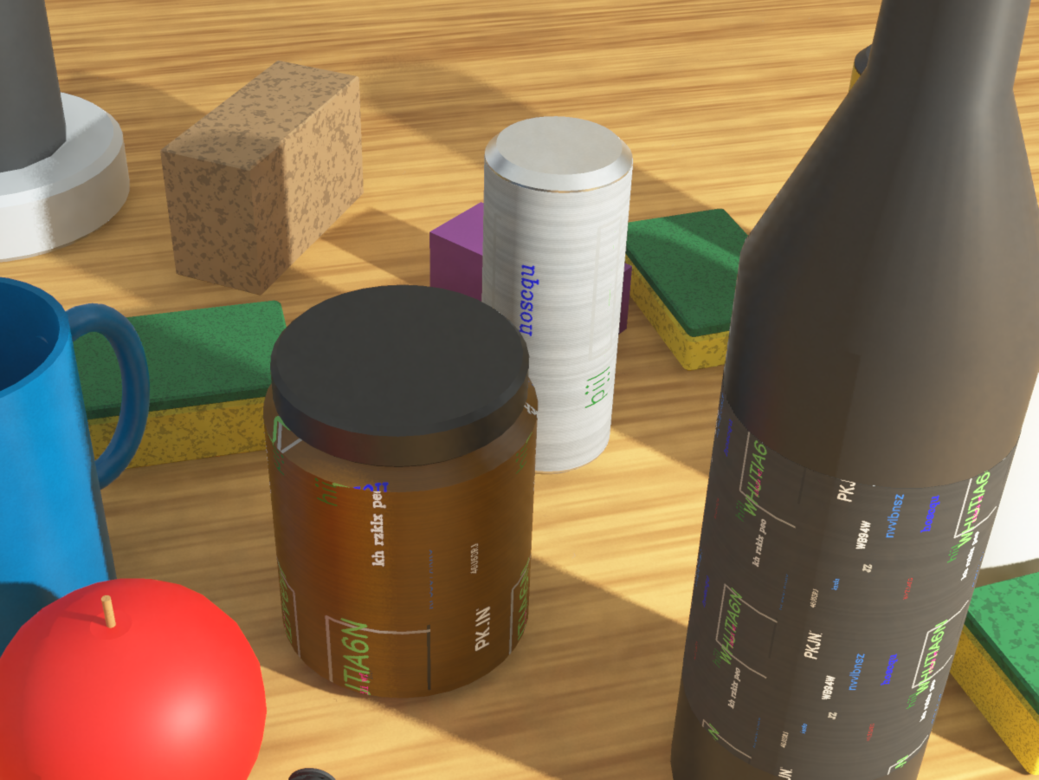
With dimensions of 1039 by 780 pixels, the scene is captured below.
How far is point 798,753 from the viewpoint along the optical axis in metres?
0.404

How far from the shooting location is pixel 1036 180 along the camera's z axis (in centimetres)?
79.0

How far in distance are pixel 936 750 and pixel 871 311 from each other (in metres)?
0.209

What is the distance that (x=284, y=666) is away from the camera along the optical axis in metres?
0.493

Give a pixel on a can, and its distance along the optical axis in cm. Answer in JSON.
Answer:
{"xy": [560, 271], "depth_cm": 51.7}

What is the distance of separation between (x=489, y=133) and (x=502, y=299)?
0.305 m

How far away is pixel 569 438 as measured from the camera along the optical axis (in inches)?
22.19

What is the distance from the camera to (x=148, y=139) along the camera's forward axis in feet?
2.619

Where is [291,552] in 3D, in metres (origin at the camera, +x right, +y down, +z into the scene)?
(-0.072, 0.051, 0.459)

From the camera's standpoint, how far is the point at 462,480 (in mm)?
427

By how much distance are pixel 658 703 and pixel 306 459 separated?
0.148 meters

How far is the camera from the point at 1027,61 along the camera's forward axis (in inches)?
36.14

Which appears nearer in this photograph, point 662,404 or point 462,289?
point 662,404

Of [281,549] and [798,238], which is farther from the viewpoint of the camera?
[281,549]

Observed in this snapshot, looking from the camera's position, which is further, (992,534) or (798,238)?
(992,534)

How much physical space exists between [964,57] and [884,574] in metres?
0.129

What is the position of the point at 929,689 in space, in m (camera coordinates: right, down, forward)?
(0.113, 0.082, 0.399)

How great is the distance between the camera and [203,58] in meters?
0.885

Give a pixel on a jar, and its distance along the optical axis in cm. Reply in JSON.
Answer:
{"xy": [402, 487], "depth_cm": 42.2}
